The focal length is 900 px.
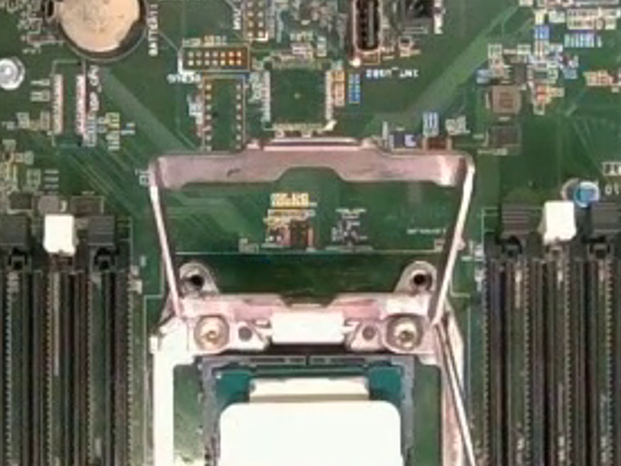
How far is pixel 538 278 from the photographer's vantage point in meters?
0.220

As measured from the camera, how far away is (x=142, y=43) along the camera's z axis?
8.63 inches

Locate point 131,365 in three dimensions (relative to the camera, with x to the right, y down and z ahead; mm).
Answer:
(-44, 32, 220)

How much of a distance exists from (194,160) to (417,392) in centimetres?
7.8

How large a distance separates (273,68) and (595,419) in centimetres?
11.6

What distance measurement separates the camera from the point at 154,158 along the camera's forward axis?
21.9 cm

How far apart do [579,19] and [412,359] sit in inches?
3.68

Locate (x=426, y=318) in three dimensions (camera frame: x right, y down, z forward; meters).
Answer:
(0.028, 0.020, 0.217)

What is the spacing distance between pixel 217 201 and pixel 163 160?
1.7cm

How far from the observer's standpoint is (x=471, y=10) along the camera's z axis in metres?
0.221

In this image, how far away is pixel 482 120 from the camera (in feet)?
0.728

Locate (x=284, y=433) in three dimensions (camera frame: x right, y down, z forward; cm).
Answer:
(-0.6, 4.7, 21.4)

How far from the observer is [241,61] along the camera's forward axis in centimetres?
22.0

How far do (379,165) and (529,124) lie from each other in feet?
0.127

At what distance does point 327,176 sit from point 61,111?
0.068 meters

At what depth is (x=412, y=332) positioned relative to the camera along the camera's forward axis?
216 mm

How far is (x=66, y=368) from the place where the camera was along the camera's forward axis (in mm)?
218

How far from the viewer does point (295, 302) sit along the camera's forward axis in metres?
0.217
